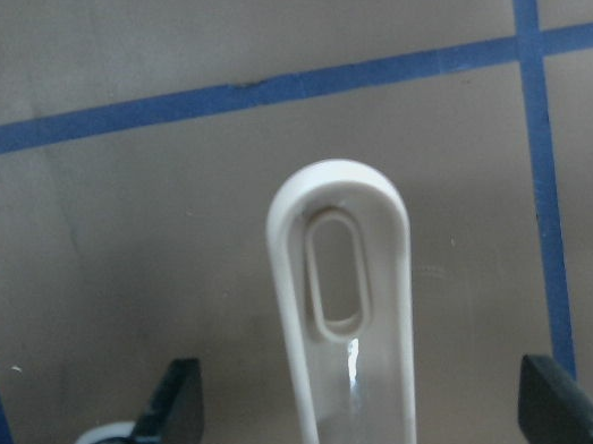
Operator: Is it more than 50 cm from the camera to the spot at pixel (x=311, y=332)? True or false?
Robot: False
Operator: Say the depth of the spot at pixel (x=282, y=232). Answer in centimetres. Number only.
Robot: 20.8
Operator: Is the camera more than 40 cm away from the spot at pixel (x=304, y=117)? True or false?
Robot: False
